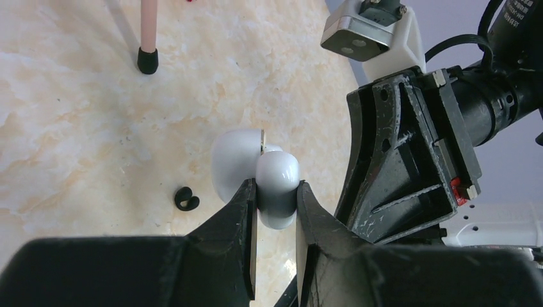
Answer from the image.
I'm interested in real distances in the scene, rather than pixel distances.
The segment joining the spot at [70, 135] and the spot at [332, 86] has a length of 48.2 centimetres.
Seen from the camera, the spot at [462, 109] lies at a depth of 18.9 centimetres.
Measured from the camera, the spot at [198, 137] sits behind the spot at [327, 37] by 12.2 centimetres.
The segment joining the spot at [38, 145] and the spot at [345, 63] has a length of 60.6 centimetres.
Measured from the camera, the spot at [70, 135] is 23.2 centimetres away.
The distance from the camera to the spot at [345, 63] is 66.1 centimetres.
